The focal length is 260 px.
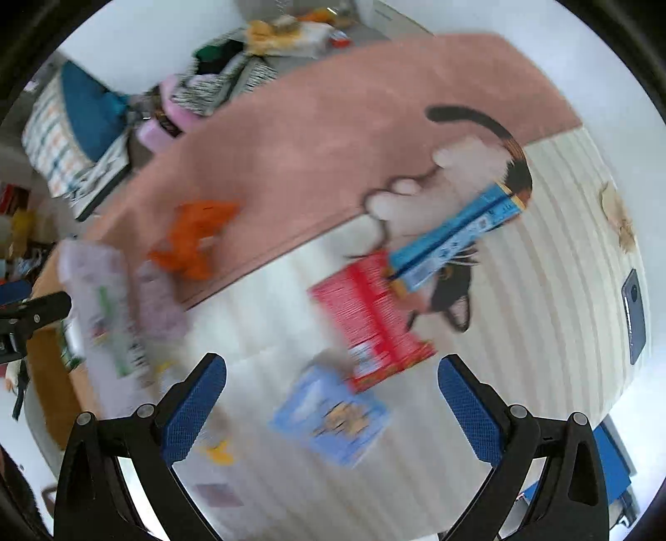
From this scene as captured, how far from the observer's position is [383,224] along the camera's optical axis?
24.1 cm

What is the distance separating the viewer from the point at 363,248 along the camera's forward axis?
0.24 metres

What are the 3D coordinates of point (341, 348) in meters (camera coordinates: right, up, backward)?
(0.010, -0.065, -0.240)

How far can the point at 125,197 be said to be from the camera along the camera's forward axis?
0.913ft

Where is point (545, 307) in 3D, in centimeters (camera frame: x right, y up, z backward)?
(24.4, -3.0, -21.6)

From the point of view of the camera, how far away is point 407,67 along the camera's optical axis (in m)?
0.25

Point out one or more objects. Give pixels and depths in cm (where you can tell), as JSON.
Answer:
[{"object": "phone", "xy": [634, 316]}, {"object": "blue packet", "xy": [333, 416], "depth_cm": 21.1}, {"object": "red packet", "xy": [371, 316], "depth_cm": 20.4}, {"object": "cat-pattern rug", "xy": [541, 333], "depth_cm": 21.5}, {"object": "orange bag", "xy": [194, 237], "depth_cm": 22.3}, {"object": "long blue box", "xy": [454, 237], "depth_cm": 21.1}]

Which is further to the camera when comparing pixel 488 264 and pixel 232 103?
pixel 232 103

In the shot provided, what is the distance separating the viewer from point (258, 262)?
0.25 m

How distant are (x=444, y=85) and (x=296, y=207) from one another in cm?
26.2

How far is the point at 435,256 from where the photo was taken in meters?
0.22

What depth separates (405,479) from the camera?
22.4cm

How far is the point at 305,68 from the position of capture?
261 millimetres

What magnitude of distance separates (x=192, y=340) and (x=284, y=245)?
0.497 ft

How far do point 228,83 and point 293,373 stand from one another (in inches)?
34.97

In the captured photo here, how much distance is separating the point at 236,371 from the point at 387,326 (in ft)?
0.54

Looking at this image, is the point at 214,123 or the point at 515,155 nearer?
the point at 515,155
